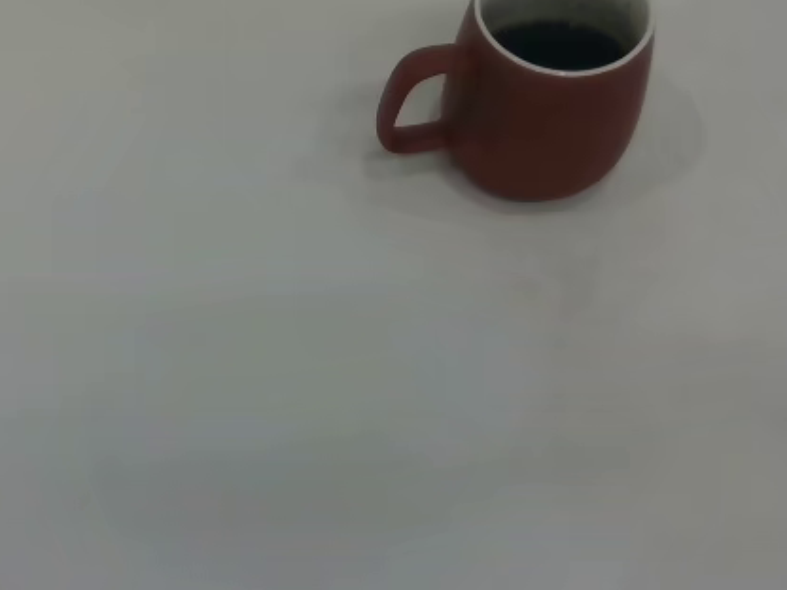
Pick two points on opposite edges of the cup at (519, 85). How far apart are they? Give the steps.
True size ≈ 12.6 cm
Edge pixels: (386, 85), (646, 85)
Size in the image = 646 - 386 = 260 px
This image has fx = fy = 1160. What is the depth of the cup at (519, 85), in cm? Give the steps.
Depth = focal length · true size / size in the image = 1160 · 12.6 / 260 = 56.2 cm
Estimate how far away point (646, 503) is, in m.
0.51
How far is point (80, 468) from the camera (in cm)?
53.3
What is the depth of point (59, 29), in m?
0.65
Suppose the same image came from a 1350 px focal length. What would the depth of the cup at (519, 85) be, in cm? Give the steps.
Depth = focal length · true size / size in the image = 1350 · 12.6 / 260 = 65.4 cm
